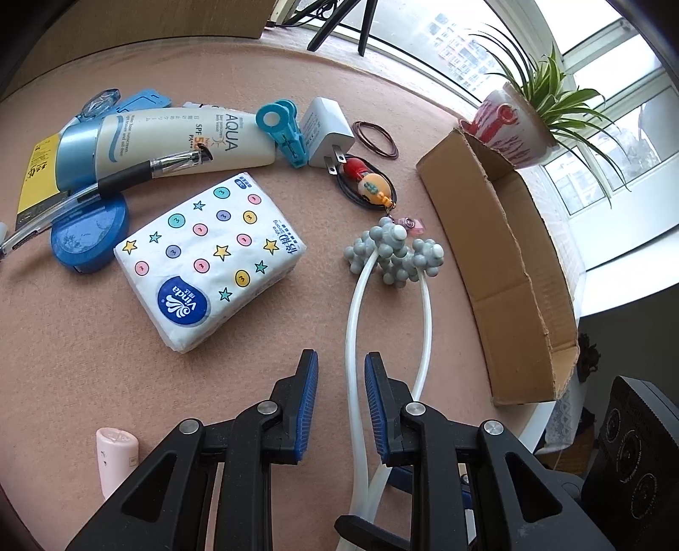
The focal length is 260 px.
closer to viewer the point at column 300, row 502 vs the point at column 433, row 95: the point at column 300, row 502
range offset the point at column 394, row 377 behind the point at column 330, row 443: 3 centimeters
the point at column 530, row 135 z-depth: 28 centimeters
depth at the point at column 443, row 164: 21 centimeters
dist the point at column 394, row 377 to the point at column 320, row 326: 6 centimeters
